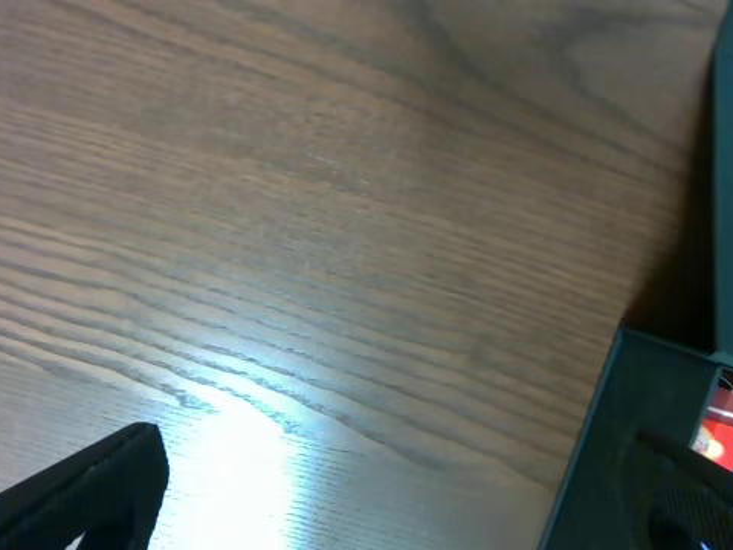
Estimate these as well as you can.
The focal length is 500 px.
<question>Estimate the distance between the camera and the point at (x=326, y=376).
a) 13.7cm b) 28.5cm</question>
<answer>b)</answer>
<question>From where the camera stands, is the point at (x=136, y=474) or the point at (x=558, y=74) closer?
a) the point at (x=558, y=74) b) the point at (x=136, y=474)</question>
<answer>b)</answer>
<question>Let me know the depth of the point at (x=37, y=355).
a) 28.6cm b) 59.7cm</question>
<answer>a)</answer>
<question>What's the camera's distance to the point at (x=104, y=384)?
a) 28.7cm b) 16.3cm</question>
<answer>a)</answer>
<question>What is the distance between the camera and the point at (x=468, y=220)?
a) 15.2cm b) 27.7cm</question>
<answer>b)</answer>
<question>how far between the point at (x=136, y=474) and the point at (x=326, y=376)
a) 50.7cm b) 31.8cm c) 12.4cm d) 19.9cm</question>
<answer>d)</answer>
<question>i need the depth for the point at (x=367, y=86)
a) 47.0cm b) 15.8cm c) 27.2cm d) 81.3cm</question>
<answer>c)</answer>
